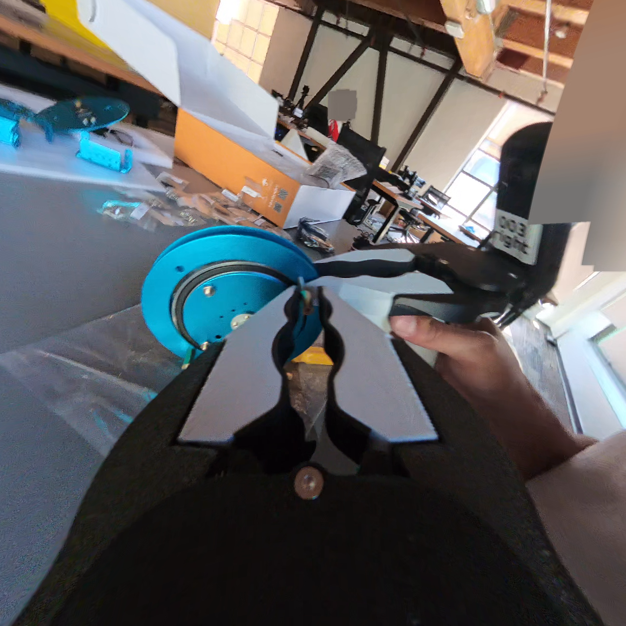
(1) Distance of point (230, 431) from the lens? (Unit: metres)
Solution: Approx. 0.064 metres.
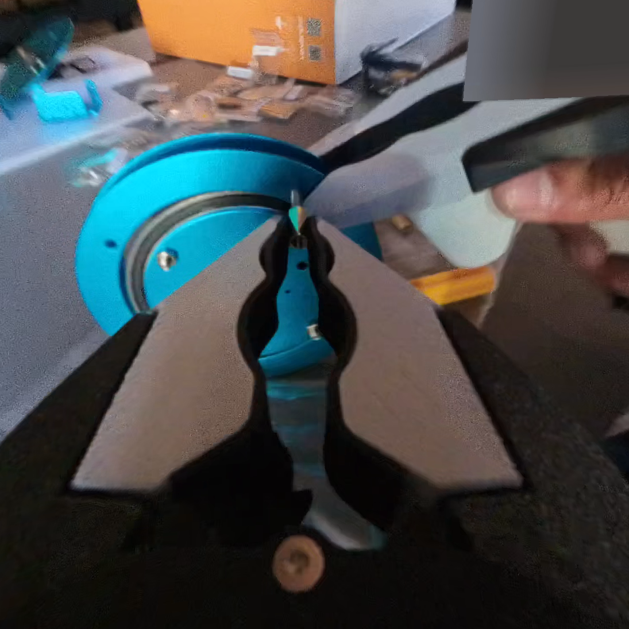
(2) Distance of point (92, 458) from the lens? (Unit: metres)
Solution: Approx. 0.069 metres.
